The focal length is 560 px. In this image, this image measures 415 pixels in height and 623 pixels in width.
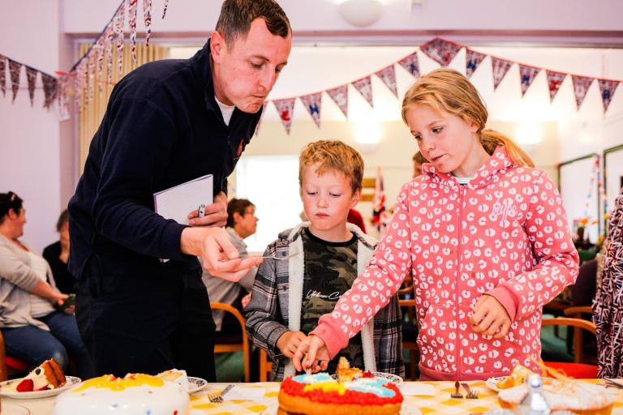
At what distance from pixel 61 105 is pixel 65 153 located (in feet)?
1.42

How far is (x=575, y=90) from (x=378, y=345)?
3.90m

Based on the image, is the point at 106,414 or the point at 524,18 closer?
the point at 106,414

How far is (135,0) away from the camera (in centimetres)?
293

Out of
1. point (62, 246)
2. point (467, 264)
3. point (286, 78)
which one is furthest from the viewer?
point (286, 78)

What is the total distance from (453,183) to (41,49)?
15.1 ft

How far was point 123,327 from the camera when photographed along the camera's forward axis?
1.36 m

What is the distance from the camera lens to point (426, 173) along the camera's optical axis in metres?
1.71

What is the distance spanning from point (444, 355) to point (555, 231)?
0.46 m

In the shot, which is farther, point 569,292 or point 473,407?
point 569,292

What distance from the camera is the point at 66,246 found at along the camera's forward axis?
15.1 ft

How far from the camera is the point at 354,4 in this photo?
4.74 m

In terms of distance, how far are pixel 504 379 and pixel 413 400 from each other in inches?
8.7

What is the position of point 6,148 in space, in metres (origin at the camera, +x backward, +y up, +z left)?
(-5.04, 0.53, 2.76)

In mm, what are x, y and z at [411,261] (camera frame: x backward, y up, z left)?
(-1666, -161, -300)

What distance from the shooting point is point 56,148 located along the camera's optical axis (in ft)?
16.5

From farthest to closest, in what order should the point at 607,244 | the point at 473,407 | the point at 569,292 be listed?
the point at 569,292 → the point at 607,244 → the point at 473,407

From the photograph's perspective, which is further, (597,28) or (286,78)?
(286,78)

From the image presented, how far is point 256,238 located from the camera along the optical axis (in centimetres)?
944

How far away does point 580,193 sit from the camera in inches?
328

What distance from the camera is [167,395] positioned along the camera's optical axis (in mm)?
869

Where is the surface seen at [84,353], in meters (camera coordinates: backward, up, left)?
(-3.83, -1.01, 1.56)

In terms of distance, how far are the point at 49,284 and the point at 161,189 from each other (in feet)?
10.4
